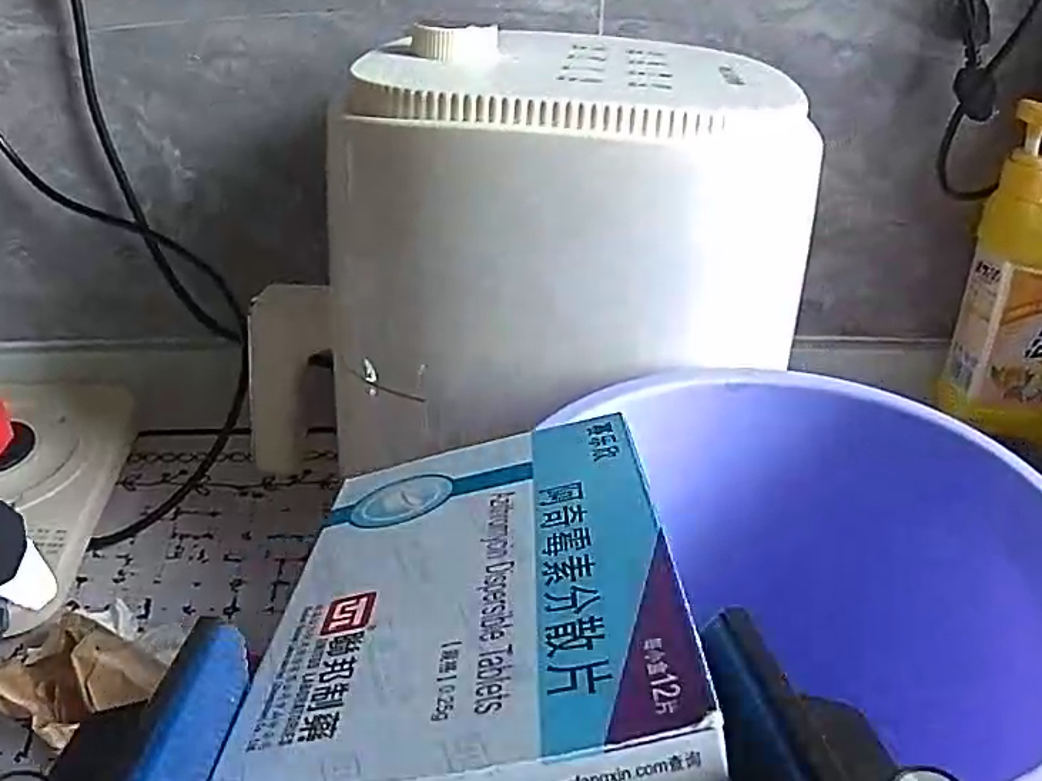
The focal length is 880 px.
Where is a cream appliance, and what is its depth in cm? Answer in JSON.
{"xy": [550, 218], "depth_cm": 29.2}
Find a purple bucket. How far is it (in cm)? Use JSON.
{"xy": [914, 579], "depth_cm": 29.2}
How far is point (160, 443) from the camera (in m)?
0.55
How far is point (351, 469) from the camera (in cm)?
39.9
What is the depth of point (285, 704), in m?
0.11
